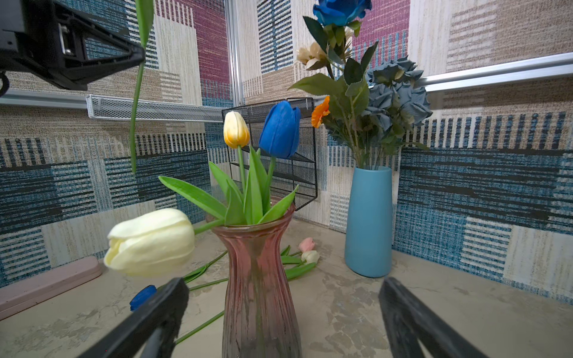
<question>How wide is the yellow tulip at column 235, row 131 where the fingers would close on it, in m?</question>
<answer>0.030</answer>
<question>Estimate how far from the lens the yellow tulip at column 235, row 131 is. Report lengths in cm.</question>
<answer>25.7</answer>
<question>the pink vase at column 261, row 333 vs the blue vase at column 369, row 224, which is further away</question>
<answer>blue vase</answer>
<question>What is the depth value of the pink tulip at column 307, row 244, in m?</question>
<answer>0.509</answer>
